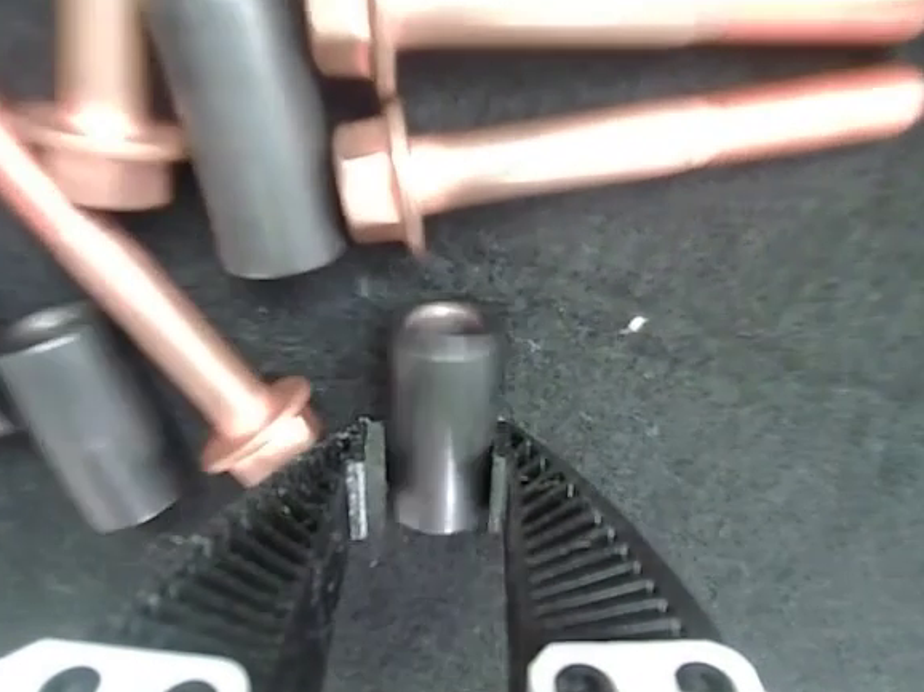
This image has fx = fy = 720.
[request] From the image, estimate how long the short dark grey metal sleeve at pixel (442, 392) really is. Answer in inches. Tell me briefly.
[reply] Maybe 1.6 in.
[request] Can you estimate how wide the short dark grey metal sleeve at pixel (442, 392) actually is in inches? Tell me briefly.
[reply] About 0.7 in across.
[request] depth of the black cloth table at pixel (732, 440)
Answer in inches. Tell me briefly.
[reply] 5.3 in from the camera.
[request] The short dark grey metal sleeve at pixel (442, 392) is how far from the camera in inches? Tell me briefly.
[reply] About 4.5 in.
